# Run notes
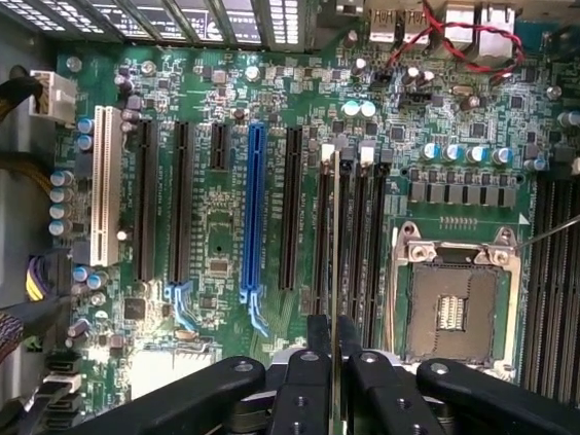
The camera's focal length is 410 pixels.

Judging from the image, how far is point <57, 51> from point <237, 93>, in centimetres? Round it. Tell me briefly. Approximately 10 centimeters.
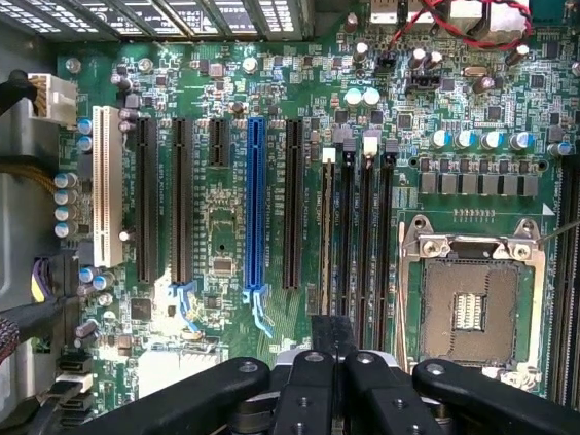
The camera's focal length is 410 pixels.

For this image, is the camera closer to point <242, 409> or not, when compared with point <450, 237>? yep
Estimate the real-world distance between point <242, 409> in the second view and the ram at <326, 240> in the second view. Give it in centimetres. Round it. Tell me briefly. approx 12 centimeters
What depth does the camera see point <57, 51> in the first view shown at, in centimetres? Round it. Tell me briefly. 22 centimeters.
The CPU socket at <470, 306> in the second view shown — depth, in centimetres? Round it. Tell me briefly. 21 centimeters from the camera.
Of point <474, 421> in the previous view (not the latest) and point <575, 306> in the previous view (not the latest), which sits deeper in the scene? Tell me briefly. That would be point <575, 306> in the previous view (not the latest).
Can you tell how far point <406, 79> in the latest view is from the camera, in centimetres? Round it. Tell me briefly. 21 centimeters.
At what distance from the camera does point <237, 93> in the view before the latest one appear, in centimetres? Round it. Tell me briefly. It's 22 centimeters away.
